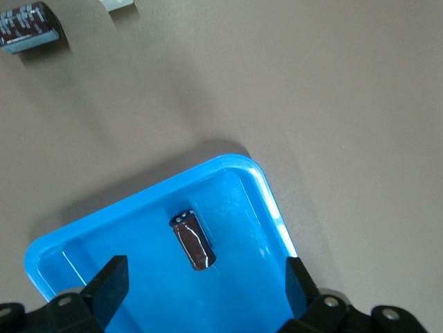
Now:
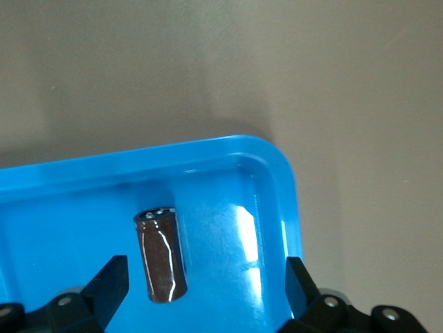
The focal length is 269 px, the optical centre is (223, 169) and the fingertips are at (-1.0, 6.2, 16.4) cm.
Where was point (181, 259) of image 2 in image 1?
[206, 240]
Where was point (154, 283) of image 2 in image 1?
[194, 259]
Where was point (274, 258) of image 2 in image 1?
[266, 222]
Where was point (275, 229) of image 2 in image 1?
[261, 205]
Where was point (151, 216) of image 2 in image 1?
[179, 219]
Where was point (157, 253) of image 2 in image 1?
[191, 241]
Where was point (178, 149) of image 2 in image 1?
[185, 176]
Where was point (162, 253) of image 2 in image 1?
[194, 240]
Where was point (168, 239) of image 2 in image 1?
[195, 231]
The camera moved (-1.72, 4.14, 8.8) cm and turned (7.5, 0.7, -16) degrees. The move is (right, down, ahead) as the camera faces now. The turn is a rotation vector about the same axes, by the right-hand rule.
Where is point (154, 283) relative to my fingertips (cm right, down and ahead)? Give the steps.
Match in image 1: (194, 259)
Lens distortion: small
With the camera's turn undone = (194, 259) rotated by (-7.5, -0.7, 16) degrees = (159, 287)
Parallax in x = 159 − 154 = 5 px, too small to triangulate
Estimated depth ≈ 18.4 cm
Right of the camera = (x − centre x) × depth ÷ focal length = (154 − 223) × 18.4 ÷ 269 = -4.7 cm
Down from the camera = (y − centre y) × depth ÷ focal length = (283 − 169) × 18.4 ÷ 269 = 7.8 cm
From the fingertips = (right, down, depth) − fingertips = (-4.7, 7.8, 18.4) − (-1.0, 6.2, 16.4) = (-3.7, 1.6, 2.0) cm
Between the fingers? no
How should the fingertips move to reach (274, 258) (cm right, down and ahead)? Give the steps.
Match in image 1: (266, 222)
Lens distortion: small
With the camera's turn undone = (266, 222) rotated by (-7.5, -0.7, 16) degrees = (242, 269)
Parallax in x = 242 − 274 = -32 px
Pixels from centre = 242 − 223 = 19 px
Depth = (focal length × move right − pixels from centre × move ahead) ÷ parallax = (269 × (-1.72) − 19 × 8.8) ÷ (-32) = (-462.68 − 167.2) ÷ (-32) = -629.88 ÷ (-32) = 19.7 cm
Right of the camera = (x − centre x) × depth ÷ focal length = (274 − 223) × 19.7 ÷ 269 = 3.7 cm
Down from the camera = (y − centre y) × depth ÷ focal length = (258 − 169) × 19.7 ÷ 269 = 6.5 cm
From the fingertips = (right, down, depth) − fingertips = (3.7, 6.5, 19.7) − (-1.0, 6.2, 16.4) = (4.7, 0.3, 3.3) cm
Between the fingers? no
